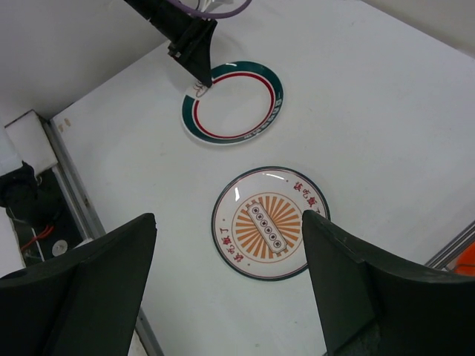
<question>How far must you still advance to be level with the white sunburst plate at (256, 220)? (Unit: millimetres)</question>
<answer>163 millimetres.</answer>
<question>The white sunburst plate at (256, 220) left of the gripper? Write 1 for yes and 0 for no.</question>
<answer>0</answer>
